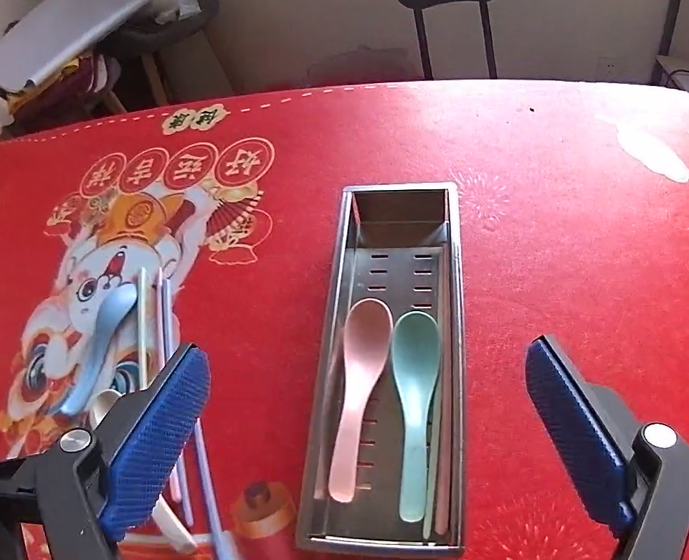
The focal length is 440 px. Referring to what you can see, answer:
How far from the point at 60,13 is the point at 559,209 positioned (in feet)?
3.814

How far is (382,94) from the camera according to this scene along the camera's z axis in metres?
0.518

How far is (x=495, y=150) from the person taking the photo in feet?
1.418

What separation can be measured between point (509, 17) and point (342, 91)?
84.1 centimetres

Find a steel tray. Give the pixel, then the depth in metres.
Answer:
(330, 329), 0.307 metres

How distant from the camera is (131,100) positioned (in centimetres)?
102.3

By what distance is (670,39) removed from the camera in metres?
0.941

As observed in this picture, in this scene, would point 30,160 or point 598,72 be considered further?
point 598,72

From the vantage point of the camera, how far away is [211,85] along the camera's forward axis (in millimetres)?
1241

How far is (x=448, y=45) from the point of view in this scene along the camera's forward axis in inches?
44.71

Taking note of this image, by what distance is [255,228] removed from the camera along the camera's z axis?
0.426 meters

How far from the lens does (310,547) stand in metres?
0.227

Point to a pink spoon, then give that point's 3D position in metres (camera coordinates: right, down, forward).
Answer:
[362, 379], at (0.012, 0.071, 0.309)

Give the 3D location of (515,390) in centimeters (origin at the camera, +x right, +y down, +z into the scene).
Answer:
(12.3, 8.2, 29.8)

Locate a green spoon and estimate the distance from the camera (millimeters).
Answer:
[414, 386], 301 millimeters

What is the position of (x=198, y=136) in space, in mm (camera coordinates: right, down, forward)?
(-191, -182, 532)

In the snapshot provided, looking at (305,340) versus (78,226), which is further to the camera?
(78,226)

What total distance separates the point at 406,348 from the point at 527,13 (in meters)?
1.154

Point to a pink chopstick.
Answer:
(444,472)

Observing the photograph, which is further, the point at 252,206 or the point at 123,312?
the point at 252,206

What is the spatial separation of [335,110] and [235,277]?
0.823 ft
